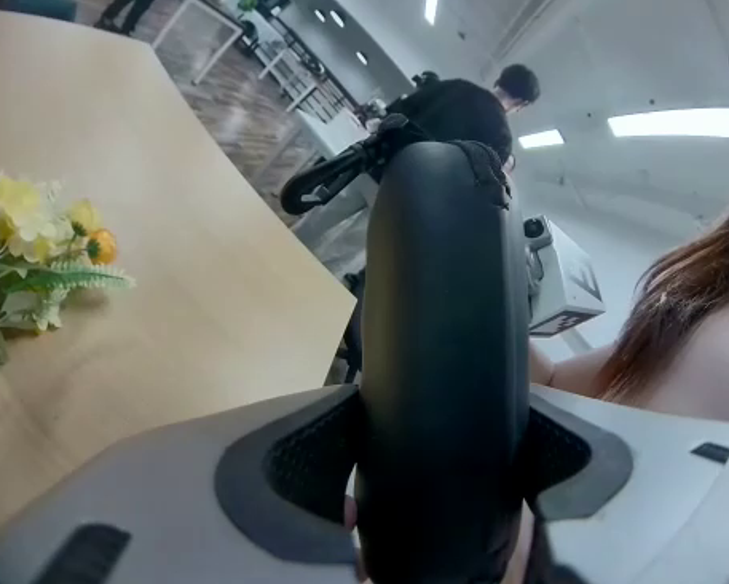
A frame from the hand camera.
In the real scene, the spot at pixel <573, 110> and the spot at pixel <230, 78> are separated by 4.451 m, point to point.
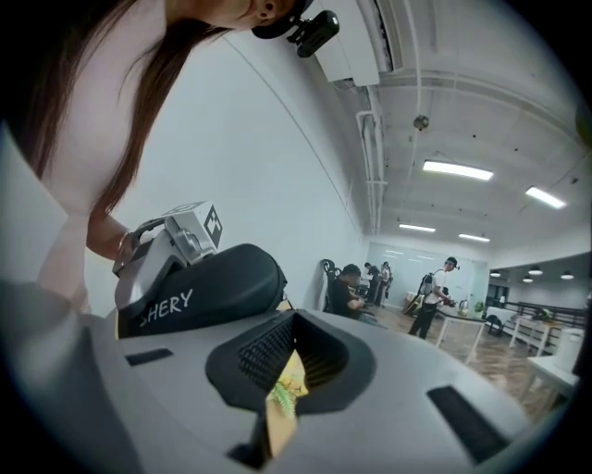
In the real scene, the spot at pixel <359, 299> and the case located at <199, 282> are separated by 1.716 m, point to point.
